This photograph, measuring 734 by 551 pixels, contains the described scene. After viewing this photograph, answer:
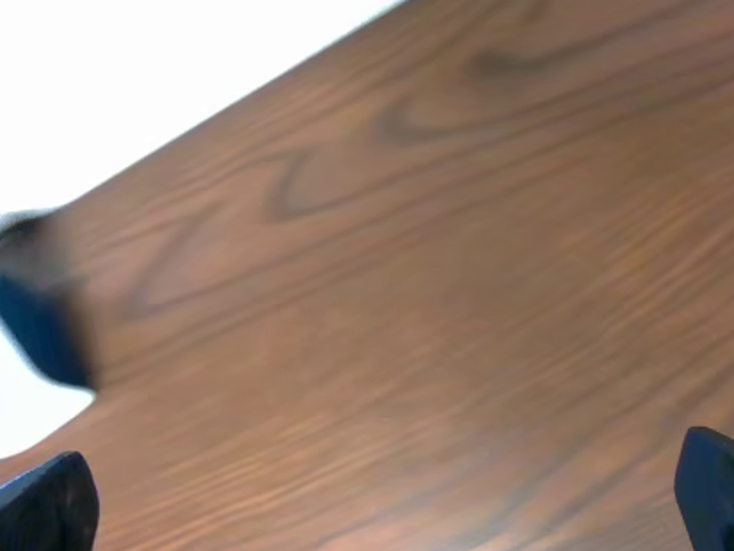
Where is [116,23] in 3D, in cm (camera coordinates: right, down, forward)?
(-12.7, -12.8, 29.3)

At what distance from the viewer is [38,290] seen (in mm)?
435

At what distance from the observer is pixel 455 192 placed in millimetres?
358

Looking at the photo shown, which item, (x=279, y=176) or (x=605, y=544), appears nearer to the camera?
(x=605, y=544)

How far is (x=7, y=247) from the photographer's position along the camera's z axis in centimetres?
44.2

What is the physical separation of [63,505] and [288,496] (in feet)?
0.947

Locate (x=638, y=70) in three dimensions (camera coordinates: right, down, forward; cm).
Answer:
(16.1, -12.1, 33.8)

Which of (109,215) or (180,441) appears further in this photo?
(109,215)

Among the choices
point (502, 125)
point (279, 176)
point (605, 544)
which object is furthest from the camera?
point (279, 176)

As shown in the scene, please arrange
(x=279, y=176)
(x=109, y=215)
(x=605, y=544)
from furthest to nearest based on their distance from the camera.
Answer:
1. (x=109, y=215)
2. (x=279, y=176)
3. (x=605, y=544)

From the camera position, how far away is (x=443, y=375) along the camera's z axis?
0.342 m

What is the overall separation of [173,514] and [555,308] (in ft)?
0.906

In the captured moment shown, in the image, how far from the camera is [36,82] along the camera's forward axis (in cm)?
30.9

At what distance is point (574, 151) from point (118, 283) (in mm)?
323

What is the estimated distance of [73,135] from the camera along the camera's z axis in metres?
0.357

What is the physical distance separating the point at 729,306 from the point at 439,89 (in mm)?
211

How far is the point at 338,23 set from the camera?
1.184ft

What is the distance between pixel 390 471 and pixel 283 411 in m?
0.077

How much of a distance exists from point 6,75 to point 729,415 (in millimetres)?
414

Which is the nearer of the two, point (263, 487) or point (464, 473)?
point (464, 473)

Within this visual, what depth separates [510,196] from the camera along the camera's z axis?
348 millimetres

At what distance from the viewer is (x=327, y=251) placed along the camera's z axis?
37.6cm

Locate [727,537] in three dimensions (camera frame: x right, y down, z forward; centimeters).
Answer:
(5.3, 3.8, 8.3)
